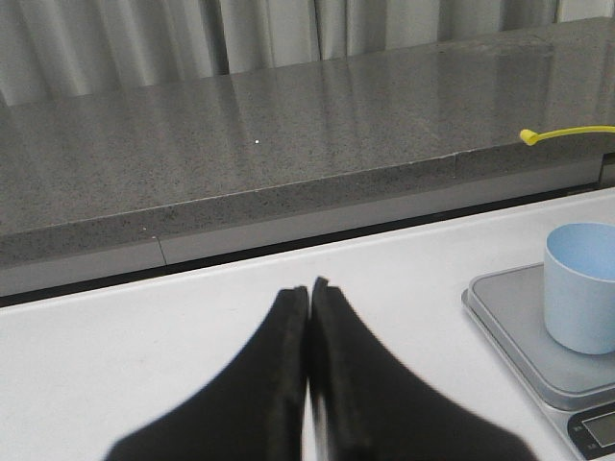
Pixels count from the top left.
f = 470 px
Estimate depth: the spot at x=574, y=410.
=> 0.349 metres
what's the real distance the spot at x=148, y=190 to the spot at x=444, y=98
=> 0.477 metres
Could you estimate how far the spot at x=148, y=190 is from the camera?
=> 0.575 metres
